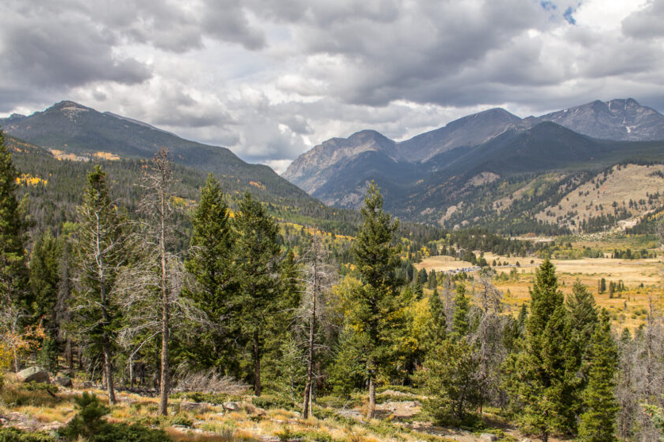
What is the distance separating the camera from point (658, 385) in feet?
64.6

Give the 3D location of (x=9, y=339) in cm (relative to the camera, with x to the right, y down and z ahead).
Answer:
(-2104, 784, 2516)

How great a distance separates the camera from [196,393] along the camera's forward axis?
76.8ft

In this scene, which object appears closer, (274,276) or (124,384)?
(274,276)

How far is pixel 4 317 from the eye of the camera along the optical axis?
2824 centimetres

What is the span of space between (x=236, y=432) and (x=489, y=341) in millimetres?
20806

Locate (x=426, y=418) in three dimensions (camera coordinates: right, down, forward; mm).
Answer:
(7851, 16408, 29323)

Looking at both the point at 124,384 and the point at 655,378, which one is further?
the point at 124,384

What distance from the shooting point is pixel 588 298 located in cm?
5007

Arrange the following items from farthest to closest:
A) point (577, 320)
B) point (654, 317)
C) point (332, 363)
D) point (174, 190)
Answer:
point (577, 320) → point (332, 363) → point (654, 317) → point (174, 190)

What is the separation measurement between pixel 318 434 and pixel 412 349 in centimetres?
3148

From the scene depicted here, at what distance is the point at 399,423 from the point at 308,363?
12.1m

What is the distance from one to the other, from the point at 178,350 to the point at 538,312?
24591 millimetres

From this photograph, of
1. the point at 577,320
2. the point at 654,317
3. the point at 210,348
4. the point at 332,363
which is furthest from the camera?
the point at 577,320

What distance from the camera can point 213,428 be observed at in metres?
16.0

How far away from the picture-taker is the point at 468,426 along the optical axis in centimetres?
2921

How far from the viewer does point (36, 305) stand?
37.5m

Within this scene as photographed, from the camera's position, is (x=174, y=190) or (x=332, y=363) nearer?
(x=174, y=190)

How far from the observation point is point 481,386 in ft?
96.3

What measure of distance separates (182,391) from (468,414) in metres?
23.3

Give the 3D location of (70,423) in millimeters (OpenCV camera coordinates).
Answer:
(-8849, 6905, 12754)

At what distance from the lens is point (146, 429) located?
45.5 feet

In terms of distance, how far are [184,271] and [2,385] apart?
11.2 meters
